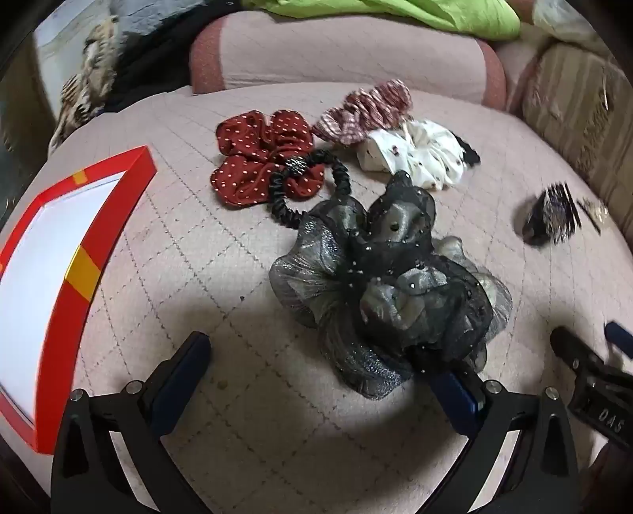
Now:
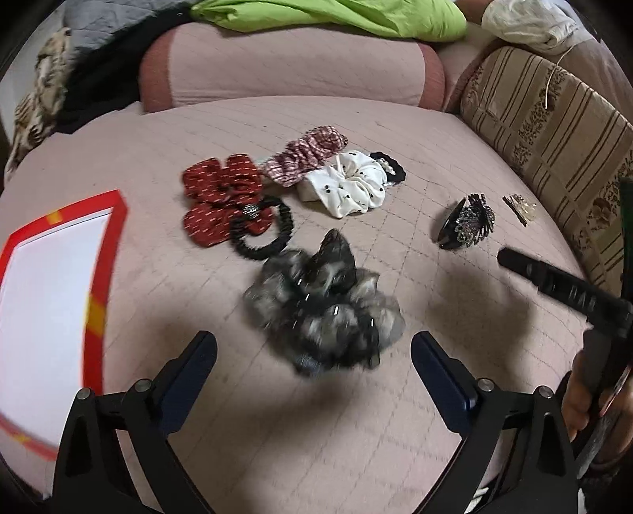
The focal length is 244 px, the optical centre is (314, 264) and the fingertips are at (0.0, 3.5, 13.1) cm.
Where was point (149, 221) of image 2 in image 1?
[174, 181]
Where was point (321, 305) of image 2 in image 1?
[393, 264]
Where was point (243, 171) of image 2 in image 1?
[291, 126]
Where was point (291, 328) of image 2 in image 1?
[343, 307]
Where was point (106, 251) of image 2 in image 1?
[115, 207]
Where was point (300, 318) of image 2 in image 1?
[357, 292]
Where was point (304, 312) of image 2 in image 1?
[365, 278]
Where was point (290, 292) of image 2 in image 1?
[342, 255]
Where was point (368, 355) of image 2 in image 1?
[475, 344]
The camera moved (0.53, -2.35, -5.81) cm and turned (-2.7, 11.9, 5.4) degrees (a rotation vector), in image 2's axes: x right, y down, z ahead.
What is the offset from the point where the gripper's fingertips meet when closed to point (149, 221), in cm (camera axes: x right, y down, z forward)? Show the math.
Same point in image 1: (174, 181)
Lens distortion: too large to triangulate
Estimated depth ≈ 21.0 cm
Right of the camera ≈ -17.3 cm
Down from the camera ≈ -4.5 cm
From the fingertips = (right, down, depth) − fingertips = (-17.3, -4.5, 21.0) − (0.0, 3.5, 13.1) = (-17.3, -8.0, 7.9) cm
If I closed now, would that point be between the fingertips? no
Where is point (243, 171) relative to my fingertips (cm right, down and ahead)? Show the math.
Same point in image 1: (291, 126)
Lens distortion: too large to triangulate
Estimated depth ≈ 21.7 cm
Right of the camera ≈ -6.9 cm
Down from the camera ≈ -9.0 cm
From the fingertips = (right, down, depth) − fingertips = (-6.9, -9.0, 21.7) − (0.0, 3.5, 13.1) = (-6.9, -12.5, 8.6) cm
If I closed now, would that point be between the fingertips? no
